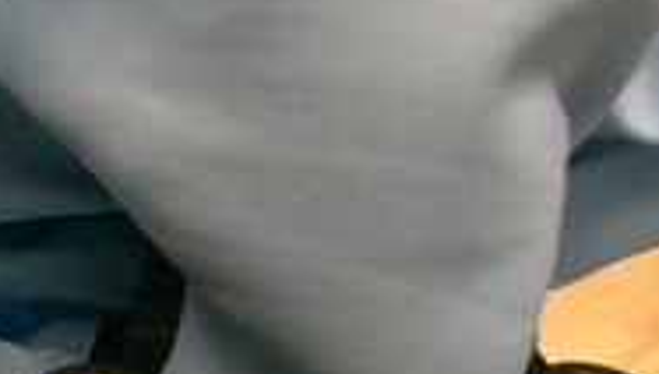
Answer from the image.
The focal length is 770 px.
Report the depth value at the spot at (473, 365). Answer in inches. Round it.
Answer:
~3 in
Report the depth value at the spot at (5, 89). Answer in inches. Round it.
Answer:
~3 in
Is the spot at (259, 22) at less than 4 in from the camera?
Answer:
yes
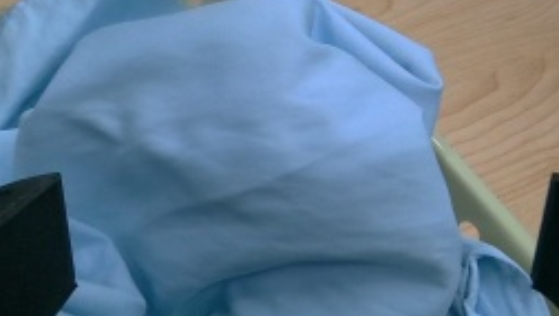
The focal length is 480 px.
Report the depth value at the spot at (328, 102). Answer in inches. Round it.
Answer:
~5 in
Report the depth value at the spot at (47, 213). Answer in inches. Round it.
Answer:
~3 in
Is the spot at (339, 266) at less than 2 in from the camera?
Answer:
no
